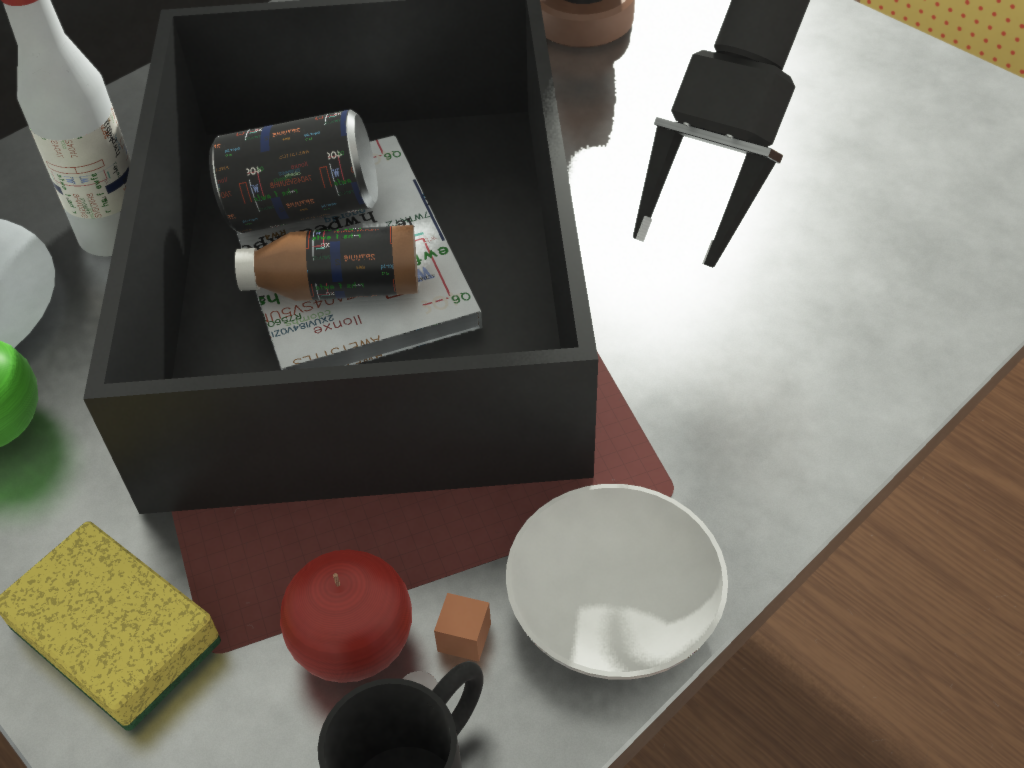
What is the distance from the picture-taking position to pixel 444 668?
2.314ft

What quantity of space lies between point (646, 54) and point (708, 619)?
0.591m

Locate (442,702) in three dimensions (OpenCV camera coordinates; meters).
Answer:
(-0.035, 0.161, 0.602)

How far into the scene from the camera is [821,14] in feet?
3.684

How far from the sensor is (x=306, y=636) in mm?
657

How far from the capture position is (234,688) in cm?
70.1

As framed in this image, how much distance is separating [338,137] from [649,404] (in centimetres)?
29.4

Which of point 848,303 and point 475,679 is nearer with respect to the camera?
point 475,679

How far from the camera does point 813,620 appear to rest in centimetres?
142.4

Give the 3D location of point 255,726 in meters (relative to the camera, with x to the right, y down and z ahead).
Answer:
(-0.148, 0.197, 0.686)

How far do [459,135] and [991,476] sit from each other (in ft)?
3.007

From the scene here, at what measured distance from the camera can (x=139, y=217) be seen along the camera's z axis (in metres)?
0.799

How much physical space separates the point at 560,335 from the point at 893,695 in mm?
758

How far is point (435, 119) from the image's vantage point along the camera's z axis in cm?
103.3

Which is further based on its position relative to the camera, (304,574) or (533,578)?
(533,578)

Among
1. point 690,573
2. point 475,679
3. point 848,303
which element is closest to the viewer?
point 475,679

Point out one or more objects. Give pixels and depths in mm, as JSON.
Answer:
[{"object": "sponge", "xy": [109, 624], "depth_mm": 695}, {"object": "cube", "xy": [462, 627], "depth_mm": 693}]

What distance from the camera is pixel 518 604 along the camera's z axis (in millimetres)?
702
